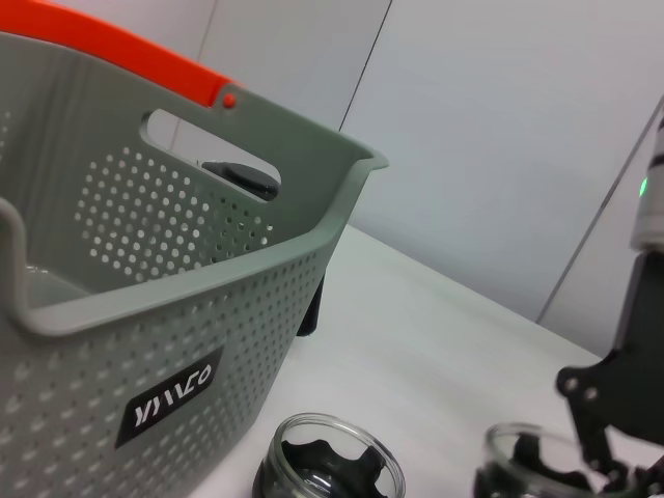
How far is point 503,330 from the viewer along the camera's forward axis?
0.777 m

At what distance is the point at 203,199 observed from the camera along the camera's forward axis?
1.410 ft

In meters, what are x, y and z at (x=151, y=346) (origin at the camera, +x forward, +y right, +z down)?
(0.202, -0.055, 0.029)

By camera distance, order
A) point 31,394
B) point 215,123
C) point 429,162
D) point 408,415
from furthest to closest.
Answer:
1. point 429,162
2. point 408,415
3. point 215,123
4. point 31,394

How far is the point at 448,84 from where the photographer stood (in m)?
0.870

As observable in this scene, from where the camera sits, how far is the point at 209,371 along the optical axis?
0.842 feet

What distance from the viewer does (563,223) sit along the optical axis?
85.5 centimetres

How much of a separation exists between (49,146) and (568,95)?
64.4cm

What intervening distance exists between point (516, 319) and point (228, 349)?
64.3cm

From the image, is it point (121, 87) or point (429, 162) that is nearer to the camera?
point (121, 87)

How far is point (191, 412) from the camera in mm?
263

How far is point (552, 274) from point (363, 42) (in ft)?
1.355

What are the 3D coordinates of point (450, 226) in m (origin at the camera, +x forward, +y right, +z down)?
(0.910, 0.180, -0.039)

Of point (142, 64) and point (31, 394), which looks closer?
point (31, 394)

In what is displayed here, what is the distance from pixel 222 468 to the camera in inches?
14.24

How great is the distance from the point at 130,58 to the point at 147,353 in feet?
0.942

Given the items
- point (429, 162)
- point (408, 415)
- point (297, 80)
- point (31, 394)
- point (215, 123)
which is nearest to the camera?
point (31, 394)

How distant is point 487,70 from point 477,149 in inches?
4.15

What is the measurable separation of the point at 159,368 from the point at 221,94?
0.804 feet

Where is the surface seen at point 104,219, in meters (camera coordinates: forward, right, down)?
(0.454, -0.158, -0.025)

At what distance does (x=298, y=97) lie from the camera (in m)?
0.825

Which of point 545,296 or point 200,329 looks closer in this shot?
point 200,329

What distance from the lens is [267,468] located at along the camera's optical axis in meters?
0.341
